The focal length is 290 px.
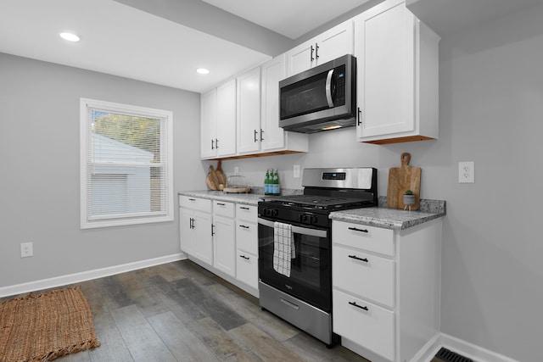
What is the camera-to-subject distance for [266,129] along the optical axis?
2.93 metres

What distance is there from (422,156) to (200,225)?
2436 mm

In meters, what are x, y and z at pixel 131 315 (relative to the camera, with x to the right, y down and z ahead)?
(-1.15, 1.10, 2.38)

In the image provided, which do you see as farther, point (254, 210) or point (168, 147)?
point (168, 147)

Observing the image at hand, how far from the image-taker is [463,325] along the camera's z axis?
6.15 feet

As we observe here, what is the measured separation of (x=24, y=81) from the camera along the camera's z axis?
2891mm

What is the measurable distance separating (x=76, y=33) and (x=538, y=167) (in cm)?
335

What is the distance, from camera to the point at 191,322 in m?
2.26

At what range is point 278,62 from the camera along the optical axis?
2764 millimetres

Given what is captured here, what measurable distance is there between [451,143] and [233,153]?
7.26ft

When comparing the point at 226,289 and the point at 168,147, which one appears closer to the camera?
the point at 226,289

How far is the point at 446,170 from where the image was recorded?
6.33ft

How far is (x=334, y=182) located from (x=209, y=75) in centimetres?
195

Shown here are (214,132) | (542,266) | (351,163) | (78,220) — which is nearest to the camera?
(542,266)

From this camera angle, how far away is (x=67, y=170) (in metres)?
3.13

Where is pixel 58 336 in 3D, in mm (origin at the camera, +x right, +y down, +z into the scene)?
(-1515, 1107, 2074)

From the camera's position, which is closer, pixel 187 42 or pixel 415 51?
pixel 415 51

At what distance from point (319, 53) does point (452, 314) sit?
213 cm

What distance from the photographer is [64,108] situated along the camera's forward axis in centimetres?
311

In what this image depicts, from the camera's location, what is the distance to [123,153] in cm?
354

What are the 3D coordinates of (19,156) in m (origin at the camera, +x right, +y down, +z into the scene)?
(-2.49, -0.24, 2.88)

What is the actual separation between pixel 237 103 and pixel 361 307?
246 cm

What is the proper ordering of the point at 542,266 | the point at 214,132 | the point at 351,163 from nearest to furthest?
the point at 542,266
the point at 351,163
the point at 214,132
